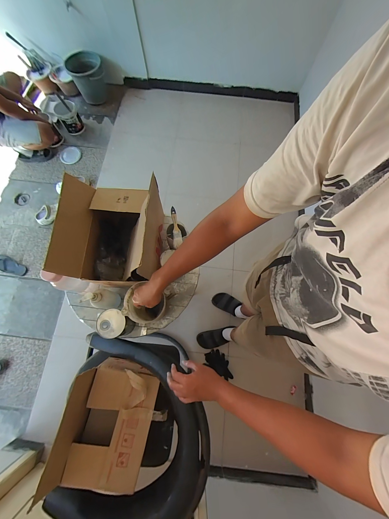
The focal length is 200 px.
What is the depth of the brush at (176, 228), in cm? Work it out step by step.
Edges: (172, 206), (176, 249)
True size across the line of sight ≈ 17.4 cm
Size in pixels = sqrt((176 - 172)^2 + (249 - 206)^2) = 43 px
Distance from the camera = focal length * true size / size in pixels = 200 * 17.4 / 43 = 80.9 cm
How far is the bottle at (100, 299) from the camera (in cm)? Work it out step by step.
Edges: (80, 299), (121, 299)
True size across the line of sight ≈ 15.2 cm
Size in pixels = 121 - 80 = 41 px
Distance from the camera = focal length * true size / size in pixels = 200 * 15.2 / 41 = 74.1 cm
